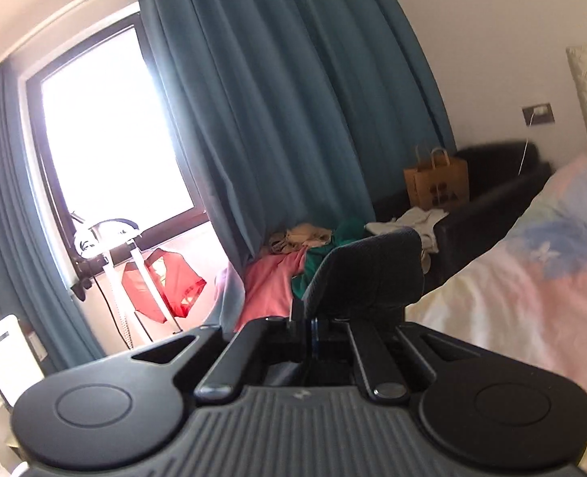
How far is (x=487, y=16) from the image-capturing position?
0.84 meters

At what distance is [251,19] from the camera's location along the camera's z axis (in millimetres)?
1248

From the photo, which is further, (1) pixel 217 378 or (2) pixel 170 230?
(2) pixel 170 230

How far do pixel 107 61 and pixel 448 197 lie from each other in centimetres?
211.6

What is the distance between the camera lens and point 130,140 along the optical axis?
4.856 ft

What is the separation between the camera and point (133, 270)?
1109 millimetres

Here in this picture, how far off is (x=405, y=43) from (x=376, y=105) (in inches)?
18.42

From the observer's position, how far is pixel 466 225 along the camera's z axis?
0.83m

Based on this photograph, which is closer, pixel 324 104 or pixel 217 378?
pixel 217 378

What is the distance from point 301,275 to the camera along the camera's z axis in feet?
3.69

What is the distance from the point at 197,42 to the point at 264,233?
40.48 inches

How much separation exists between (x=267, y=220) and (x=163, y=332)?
69.8 cm

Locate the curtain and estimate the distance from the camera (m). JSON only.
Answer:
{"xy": [278, 103], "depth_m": 1.387}

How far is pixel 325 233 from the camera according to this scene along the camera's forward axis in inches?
53.23

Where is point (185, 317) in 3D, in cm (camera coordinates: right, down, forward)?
(-46.6, 34.0, 120.5)

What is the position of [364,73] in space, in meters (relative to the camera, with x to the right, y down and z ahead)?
(0.376, -0.890, 1.414)

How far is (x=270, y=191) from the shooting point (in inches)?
56.21
